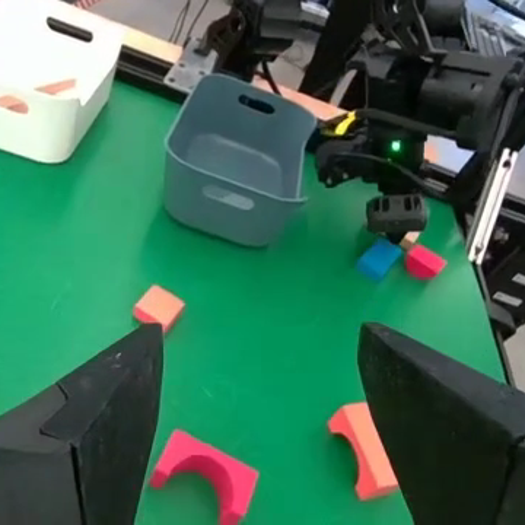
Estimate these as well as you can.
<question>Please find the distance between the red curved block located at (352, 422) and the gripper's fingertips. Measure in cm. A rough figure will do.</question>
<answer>27</answer>
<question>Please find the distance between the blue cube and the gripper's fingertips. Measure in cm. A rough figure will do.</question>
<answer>44</answer>
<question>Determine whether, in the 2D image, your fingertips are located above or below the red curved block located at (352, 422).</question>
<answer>above</answer>
